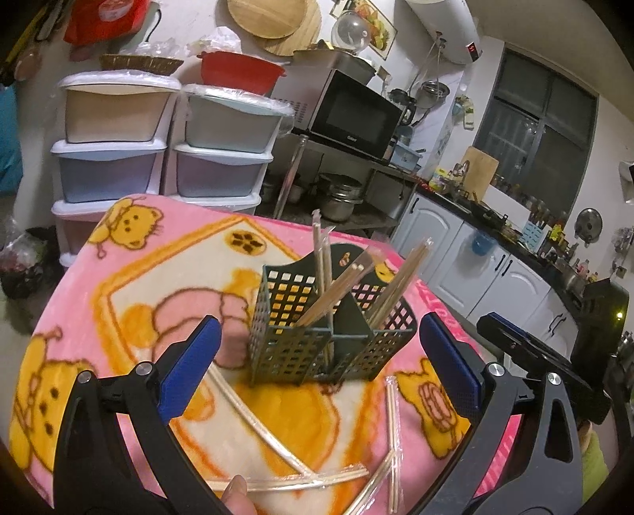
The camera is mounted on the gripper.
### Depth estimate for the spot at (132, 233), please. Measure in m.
The depth is 0.372 meters.

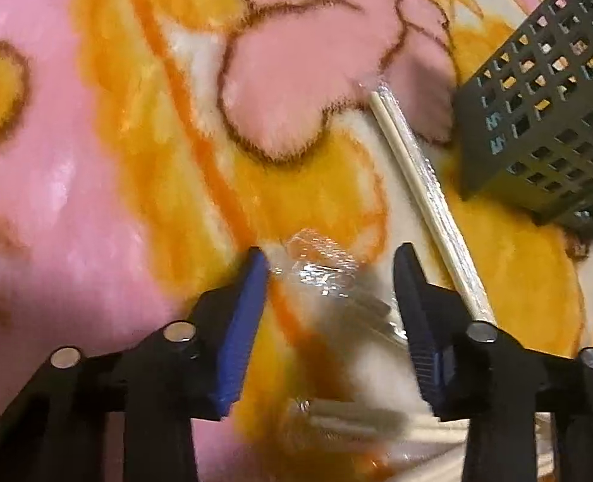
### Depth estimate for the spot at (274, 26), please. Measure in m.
The depth is 0.153 meters.

